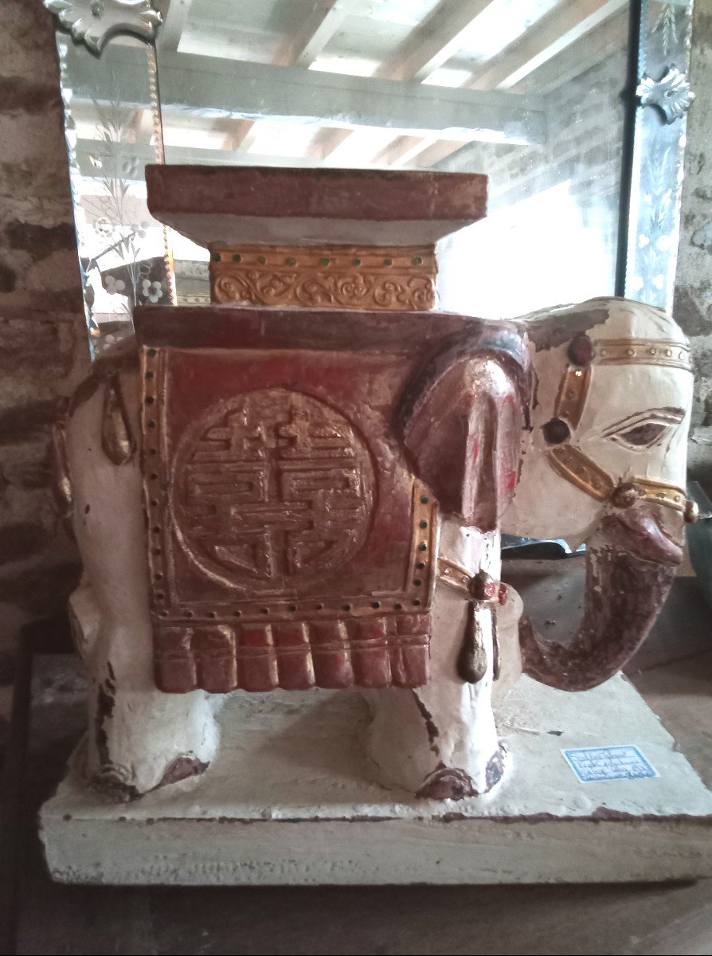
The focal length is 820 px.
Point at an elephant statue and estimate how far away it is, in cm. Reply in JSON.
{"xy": [355, 481], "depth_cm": 60.7}
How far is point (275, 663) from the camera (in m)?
0.632
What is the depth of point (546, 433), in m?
0.656
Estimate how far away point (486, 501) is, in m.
0.621
